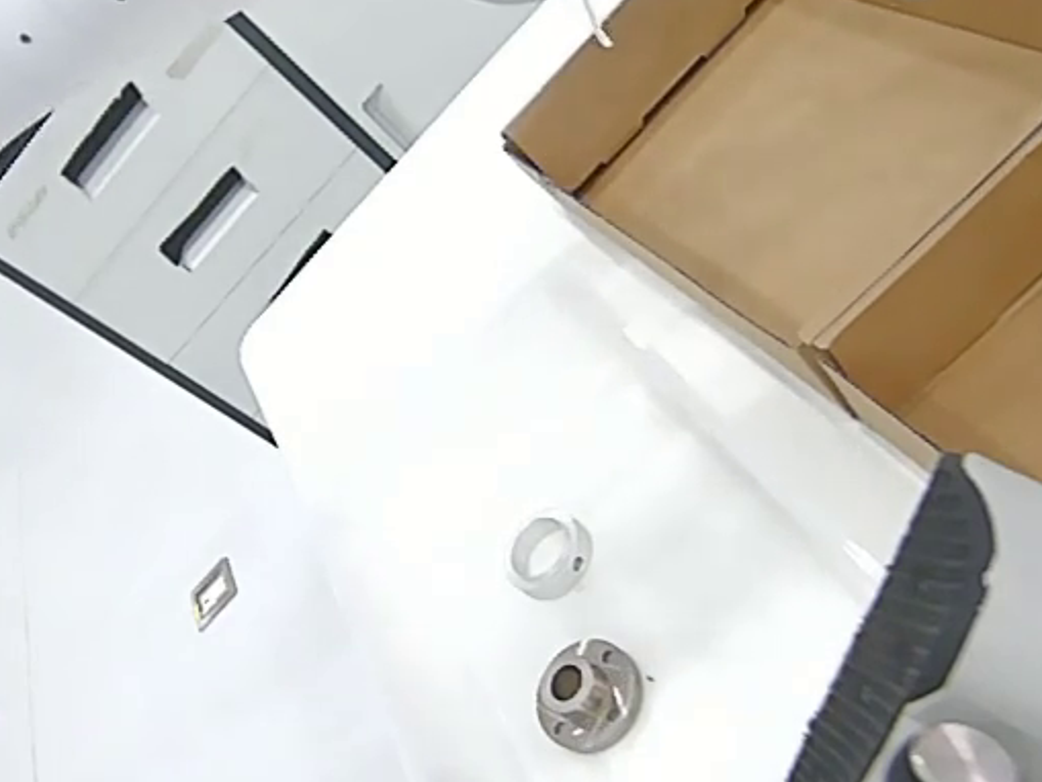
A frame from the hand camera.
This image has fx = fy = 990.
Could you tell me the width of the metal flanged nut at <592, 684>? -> About 50 millimetres
